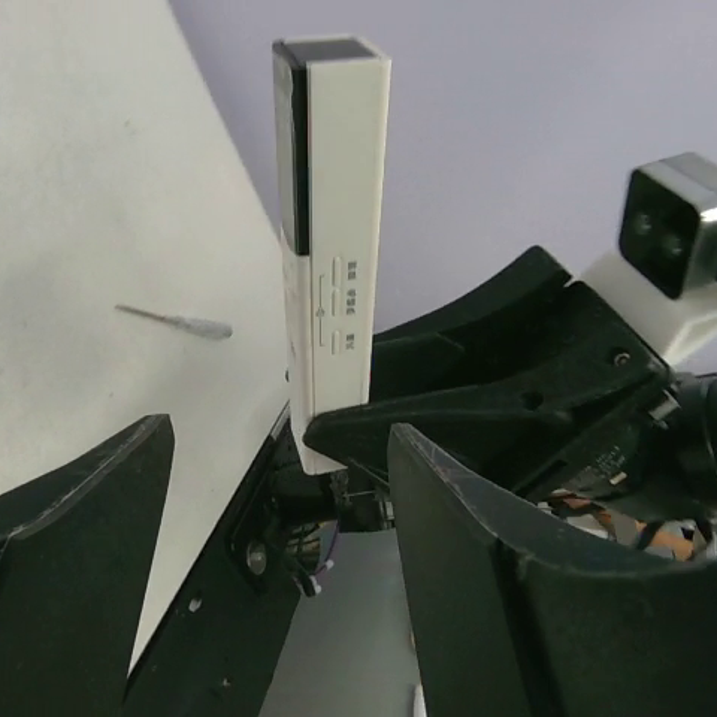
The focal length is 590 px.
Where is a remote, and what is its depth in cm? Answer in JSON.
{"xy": [339, 224], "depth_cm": 16.3}
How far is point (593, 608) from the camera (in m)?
0.046
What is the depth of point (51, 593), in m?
0.080
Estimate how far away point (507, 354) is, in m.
0.250
